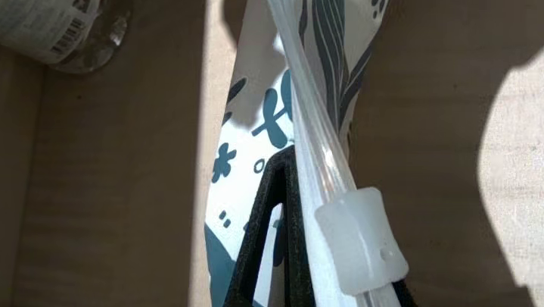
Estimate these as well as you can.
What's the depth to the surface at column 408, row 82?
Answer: About 7.4 in
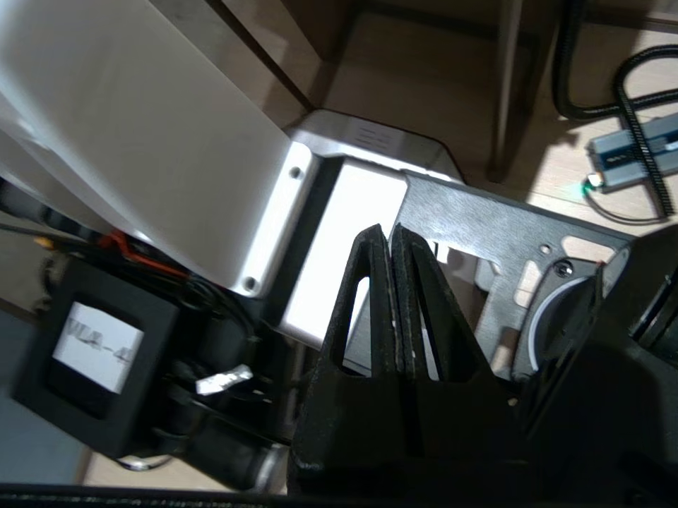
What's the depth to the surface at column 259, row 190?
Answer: About 14.0 in
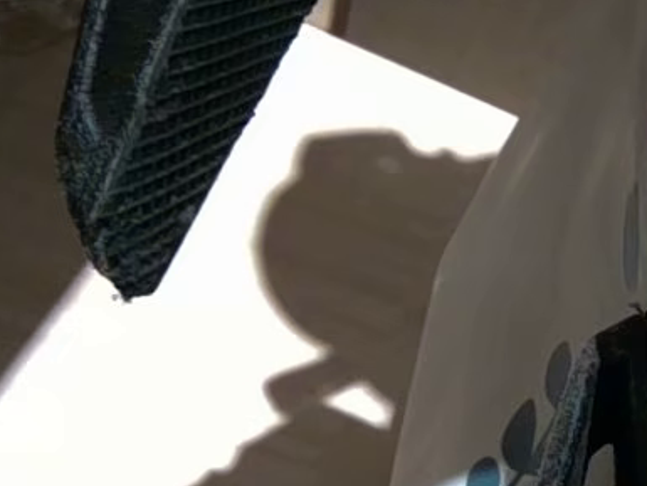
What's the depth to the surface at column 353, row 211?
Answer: About 13.1 in
